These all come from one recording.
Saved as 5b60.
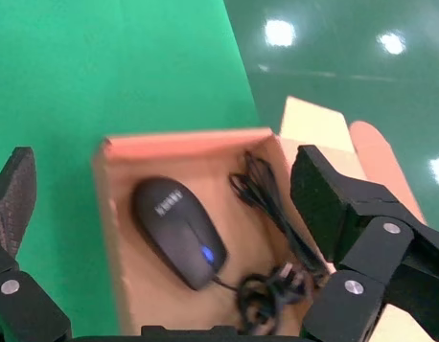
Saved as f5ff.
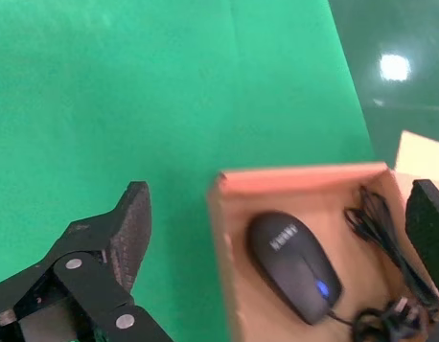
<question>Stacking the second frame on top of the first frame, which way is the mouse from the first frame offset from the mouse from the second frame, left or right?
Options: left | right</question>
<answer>left</answer>
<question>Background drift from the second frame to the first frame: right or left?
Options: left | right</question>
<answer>left</answer>
